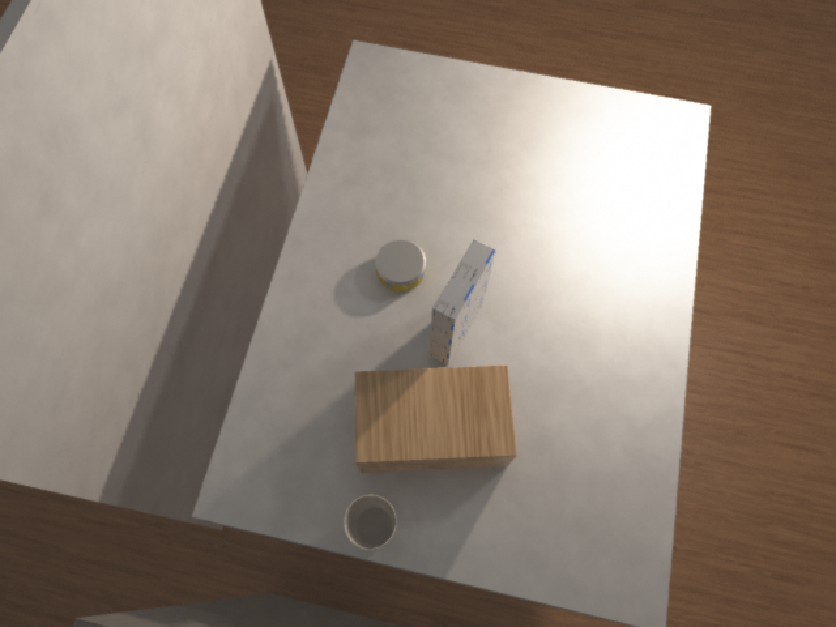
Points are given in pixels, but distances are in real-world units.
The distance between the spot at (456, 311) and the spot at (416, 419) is 6.8 inches.
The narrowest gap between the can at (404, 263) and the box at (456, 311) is 2.9 inches.
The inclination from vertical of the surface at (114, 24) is 0 degrees.
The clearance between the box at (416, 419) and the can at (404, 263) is 6.5 inches.
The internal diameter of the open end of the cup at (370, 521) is 2.7 inches.
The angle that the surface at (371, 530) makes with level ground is 0 degrees.
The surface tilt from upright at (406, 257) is 90 degrees.
